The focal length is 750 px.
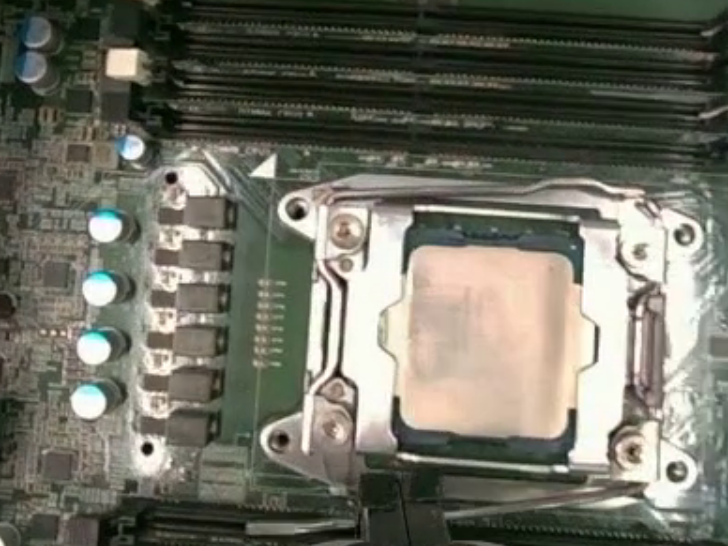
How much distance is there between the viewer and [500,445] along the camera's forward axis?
0.175m

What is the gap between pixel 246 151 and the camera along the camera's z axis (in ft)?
0.599

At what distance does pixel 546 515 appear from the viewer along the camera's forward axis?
0.588 feet

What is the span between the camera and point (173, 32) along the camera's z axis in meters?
0.174

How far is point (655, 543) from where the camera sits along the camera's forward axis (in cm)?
17.8

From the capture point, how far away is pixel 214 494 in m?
0.181

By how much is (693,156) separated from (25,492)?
0.181 meters

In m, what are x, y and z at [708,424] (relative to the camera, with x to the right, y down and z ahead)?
(0.082, 0.036, 0.181)

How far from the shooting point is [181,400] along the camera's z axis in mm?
176

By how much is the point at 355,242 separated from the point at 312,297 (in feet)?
0.054

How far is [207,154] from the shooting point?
18.3cm

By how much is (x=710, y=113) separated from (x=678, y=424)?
0.075m

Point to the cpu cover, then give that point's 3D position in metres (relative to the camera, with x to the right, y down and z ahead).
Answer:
(359, 327), at (-0.001, 0.013, 0.176)

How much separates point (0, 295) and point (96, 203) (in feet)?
0.104

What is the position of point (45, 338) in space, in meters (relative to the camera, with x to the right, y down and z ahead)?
(-0.078, 0.016, 0.182)
